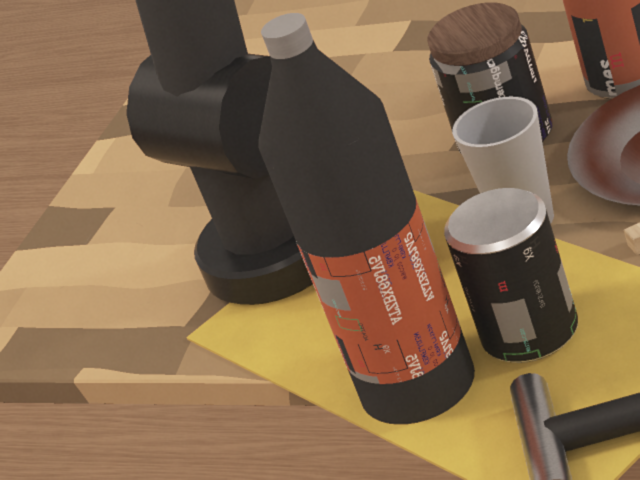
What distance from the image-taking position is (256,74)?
1330 mm

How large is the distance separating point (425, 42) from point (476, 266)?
53.3 cm

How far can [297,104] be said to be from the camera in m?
1.10

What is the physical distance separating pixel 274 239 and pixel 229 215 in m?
0.04

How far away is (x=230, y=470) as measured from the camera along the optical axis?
7.328 ft

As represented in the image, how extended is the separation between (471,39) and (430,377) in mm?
339

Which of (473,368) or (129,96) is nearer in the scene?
(473,368)

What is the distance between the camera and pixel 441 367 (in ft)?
3.99

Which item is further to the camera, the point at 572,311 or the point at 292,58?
the point at 572,311

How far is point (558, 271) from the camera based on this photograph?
122.3 cm

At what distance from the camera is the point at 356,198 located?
1125mm

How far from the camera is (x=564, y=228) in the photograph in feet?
4.50

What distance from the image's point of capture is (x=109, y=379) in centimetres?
140.0

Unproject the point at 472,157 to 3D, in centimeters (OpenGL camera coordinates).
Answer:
(11.8, 6.4, -132.9)

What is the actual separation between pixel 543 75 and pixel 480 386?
423 millimetres

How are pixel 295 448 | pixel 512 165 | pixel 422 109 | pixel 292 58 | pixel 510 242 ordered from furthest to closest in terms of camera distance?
pixel 295 448
pixel 422 109
pixel 512 165
pixel 510 242
pixel 292 58

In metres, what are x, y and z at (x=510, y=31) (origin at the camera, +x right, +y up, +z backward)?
(0.157, 0.172, -1.416)
